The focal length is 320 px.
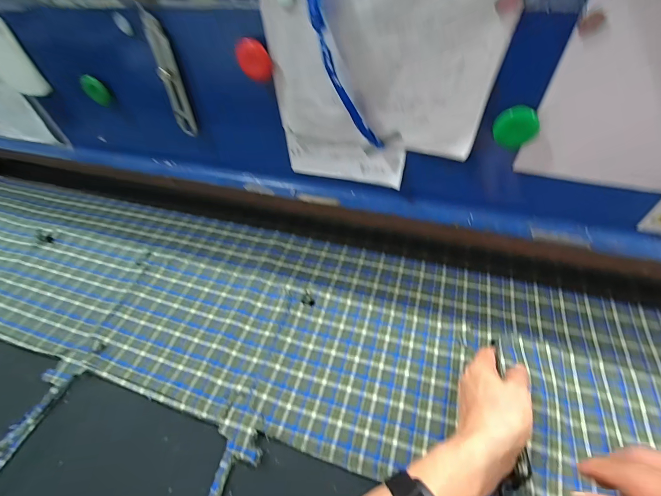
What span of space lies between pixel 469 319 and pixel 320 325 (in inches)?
8.08

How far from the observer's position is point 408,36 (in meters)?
0.287

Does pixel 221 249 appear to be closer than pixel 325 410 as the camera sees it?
No

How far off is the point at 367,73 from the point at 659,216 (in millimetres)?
346

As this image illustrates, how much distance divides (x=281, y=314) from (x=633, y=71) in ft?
1.467

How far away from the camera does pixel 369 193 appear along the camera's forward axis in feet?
1.450

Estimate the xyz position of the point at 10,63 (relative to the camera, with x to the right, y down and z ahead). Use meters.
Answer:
(-0.487, -0.280, 0.482)

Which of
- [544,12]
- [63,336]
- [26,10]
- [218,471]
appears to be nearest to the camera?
[544,12]

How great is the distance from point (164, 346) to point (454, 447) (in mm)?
385

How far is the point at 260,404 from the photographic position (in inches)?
15.03

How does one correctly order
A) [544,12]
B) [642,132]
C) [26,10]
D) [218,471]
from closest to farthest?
[544,12] < [642,132] < [218,471] < [26,10]

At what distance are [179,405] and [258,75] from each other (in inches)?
15.97

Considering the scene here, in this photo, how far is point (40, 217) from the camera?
0.661 meters

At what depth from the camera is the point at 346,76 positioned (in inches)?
12.99

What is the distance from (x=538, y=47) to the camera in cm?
26.6

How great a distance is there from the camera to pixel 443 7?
0.264 metres

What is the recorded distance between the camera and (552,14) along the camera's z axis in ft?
0.814

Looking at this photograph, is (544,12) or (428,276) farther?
(428,276)

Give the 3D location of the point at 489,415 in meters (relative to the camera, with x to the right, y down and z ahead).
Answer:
(0.147, 0.155, 0.293)

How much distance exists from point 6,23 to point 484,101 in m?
0.619

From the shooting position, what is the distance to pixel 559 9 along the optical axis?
0.244 meters

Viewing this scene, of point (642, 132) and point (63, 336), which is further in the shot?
point (63, 336)

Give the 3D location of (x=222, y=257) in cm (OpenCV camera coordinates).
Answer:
(-18.5, 1.7, 54.5)
